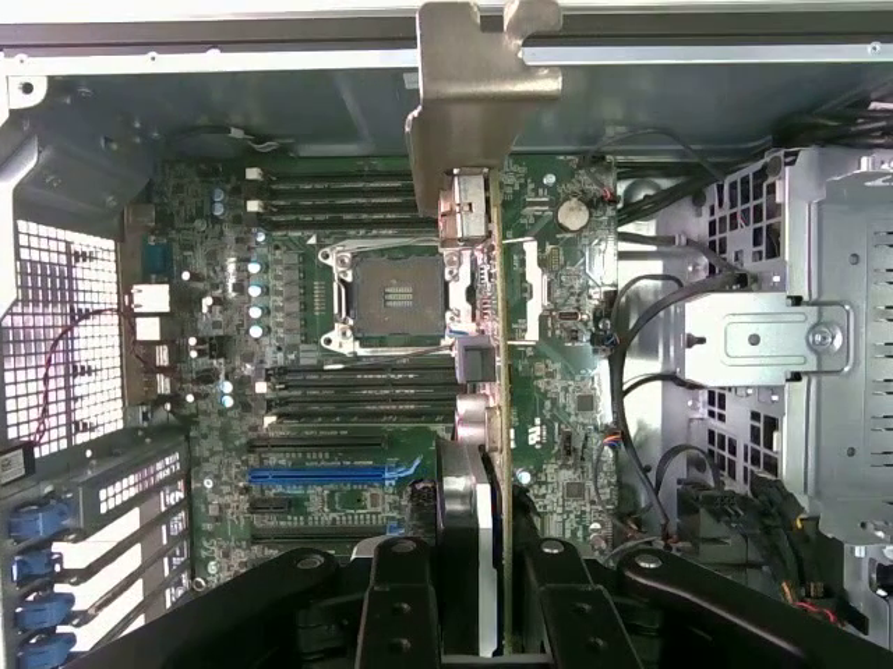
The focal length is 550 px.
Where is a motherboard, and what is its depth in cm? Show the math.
Location: (324, 307)
Edges: (166, 370), (602, 370)
Apparent size = 602 - 166 = 436 px
Actual size ~ 28.2 cm
Distance from the camera = focal length * actual size / apparent size = 550 * 28.2 / 436 = 35.6 cm
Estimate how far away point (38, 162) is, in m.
0.225
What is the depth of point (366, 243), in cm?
35.6
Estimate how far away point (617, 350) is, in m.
0.352
